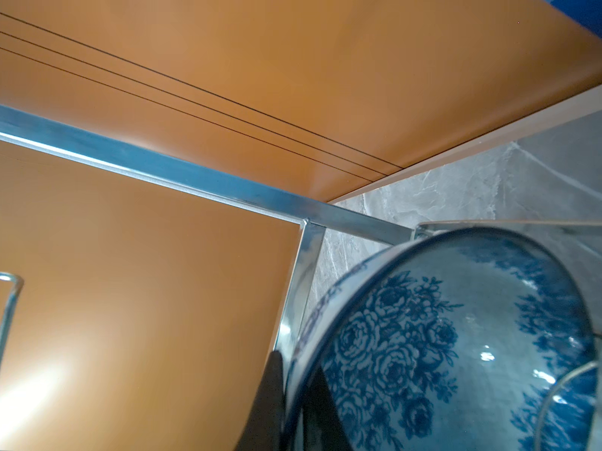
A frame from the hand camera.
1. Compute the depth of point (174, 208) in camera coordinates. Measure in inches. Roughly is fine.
About 26 in
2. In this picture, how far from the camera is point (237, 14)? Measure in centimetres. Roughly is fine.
About 19 cm
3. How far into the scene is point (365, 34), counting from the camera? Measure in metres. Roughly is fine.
About 0.18 m
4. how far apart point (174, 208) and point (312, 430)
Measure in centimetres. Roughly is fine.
About 68 cm
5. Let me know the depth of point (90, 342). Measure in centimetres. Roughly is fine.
About 58 cm
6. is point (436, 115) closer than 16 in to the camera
Yes
